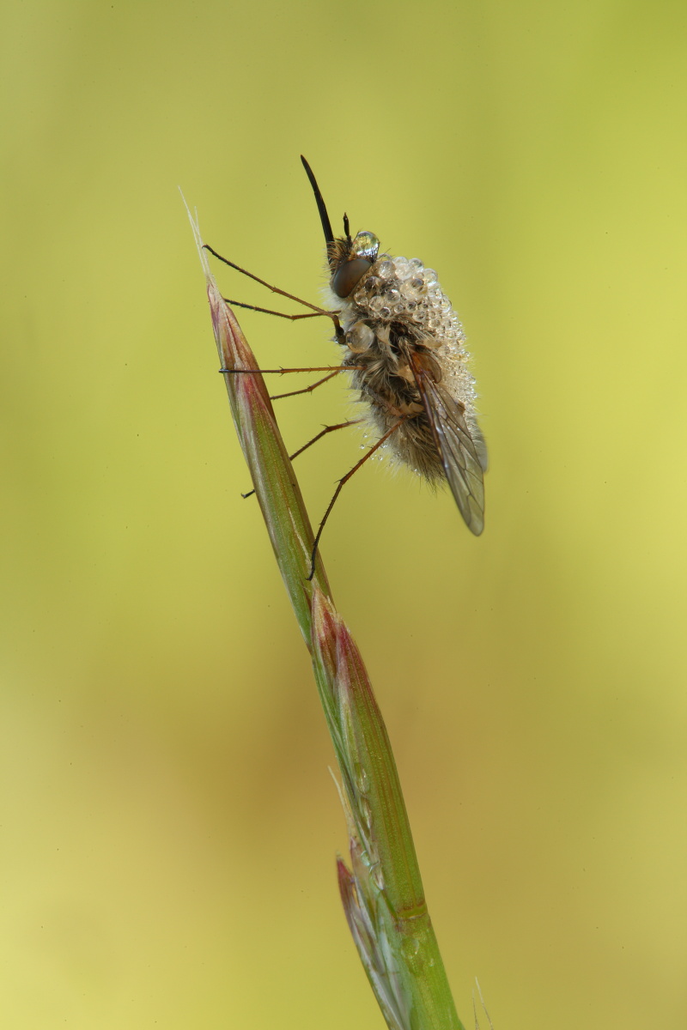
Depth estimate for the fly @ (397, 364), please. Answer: 3.0 centimetres
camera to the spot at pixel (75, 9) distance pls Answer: 4.0 centimetres
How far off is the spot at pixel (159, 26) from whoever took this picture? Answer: 4.1 centimetres
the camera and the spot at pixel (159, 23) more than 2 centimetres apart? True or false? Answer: True
